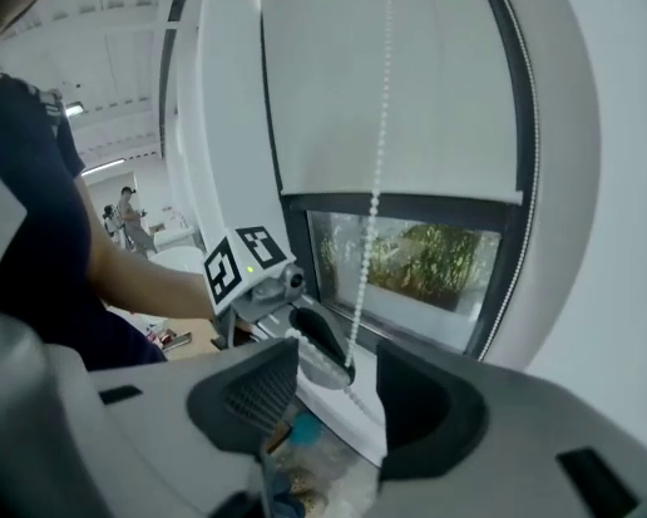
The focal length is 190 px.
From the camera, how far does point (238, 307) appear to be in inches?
6.58

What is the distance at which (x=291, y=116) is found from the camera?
1.765ft

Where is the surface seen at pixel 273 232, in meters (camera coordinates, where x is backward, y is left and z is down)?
(-0.763, 0.205, -0.107)

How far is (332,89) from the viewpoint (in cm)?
40.1

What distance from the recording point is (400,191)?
1.333 feet

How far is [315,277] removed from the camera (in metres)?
0.965

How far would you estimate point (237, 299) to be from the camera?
0.168 metres

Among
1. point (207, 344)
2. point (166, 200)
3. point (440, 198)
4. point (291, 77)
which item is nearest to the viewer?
point (440, 198)

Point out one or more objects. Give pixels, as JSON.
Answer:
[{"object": "chain", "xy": [370, 237]}]

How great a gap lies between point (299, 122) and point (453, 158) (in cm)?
48.2

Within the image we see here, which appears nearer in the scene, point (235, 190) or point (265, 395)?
point (265, 395)

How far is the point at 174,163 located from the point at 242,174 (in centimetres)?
285.7

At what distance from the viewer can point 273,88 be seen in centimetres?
53.8

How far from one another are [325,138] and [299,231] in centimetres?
42.2

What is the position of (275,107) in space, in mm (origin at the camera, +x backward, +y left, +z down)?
(-572, 188, -558)

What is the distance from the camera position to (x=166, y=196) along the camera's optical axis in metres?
3.002

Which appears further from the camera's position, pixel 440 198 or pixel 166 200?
pixel 166 200

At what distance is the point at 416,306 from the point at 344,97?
78.4cm
